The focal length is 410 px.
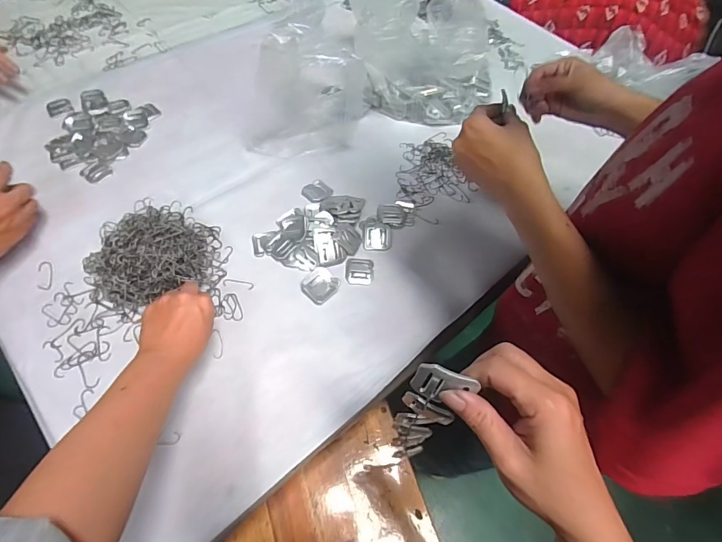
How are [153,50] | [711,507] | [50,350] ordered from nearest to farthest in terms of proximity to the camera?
[50,350] → [153,50] → [711,507]

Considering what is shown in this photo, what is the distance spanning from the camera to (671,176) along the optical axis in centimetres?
25.8

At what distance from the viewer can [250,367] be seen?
514mm

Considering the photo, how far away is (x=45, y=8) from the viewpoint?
0.91 meters

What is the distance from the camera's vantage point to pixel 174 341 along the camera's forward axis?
41.9 cm

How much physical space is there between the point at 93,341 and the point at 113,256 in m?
0.11

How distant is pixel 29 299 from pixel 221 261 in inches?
9.54

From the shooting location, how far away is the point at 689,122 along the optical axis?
10.01 inches

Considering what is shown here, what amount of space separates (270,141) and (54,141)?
354mm

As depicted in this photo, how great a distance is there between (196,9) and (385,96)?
0.54 m

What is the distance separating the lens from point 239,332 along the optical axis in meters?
0.53

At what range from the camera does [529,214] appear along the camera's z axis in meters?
0.36

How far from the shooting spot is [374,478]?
60.9 cm

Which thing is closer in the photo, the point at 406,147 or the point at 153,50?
the point at 406,147

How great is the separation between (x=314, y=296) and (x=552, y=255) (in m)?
0.32

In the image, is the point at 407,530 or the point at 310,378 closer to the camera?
the point at 310,378

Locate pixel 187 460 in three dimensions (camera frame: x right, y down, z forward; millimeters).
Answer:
(-190, 207, 447)

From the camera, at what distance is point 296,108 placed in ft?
2.45

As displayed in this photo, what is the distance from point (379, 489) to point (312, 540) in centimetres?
11.3

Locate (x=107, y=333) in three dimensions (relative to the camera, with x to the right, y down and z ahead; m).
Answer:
(-0.319, 0.079, 0.514)

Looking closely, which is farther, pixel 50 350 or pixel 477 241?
pixel 477 241

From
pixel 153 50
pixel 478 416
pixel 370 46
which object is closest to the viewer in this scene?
pixel 478 416

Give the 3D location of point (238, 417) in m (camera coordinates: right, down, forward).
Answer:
(-0.145, 0.172, 0.481)
